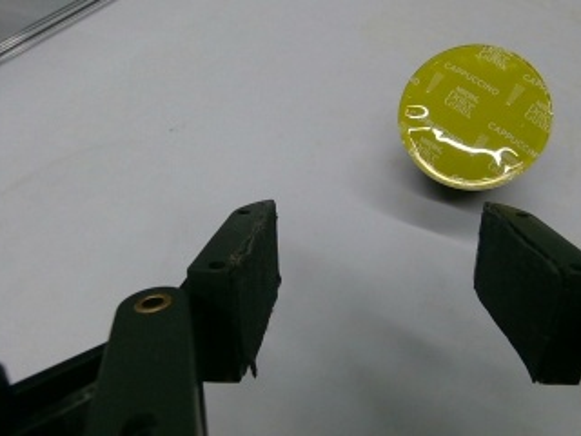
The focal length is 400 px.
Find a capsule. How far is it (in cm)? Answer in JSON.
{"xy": [474, 113], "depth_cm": 13.8}
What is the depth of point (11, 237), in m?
0.16
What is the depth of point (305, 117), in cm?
19.9
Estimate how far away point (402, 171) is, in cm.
17.5
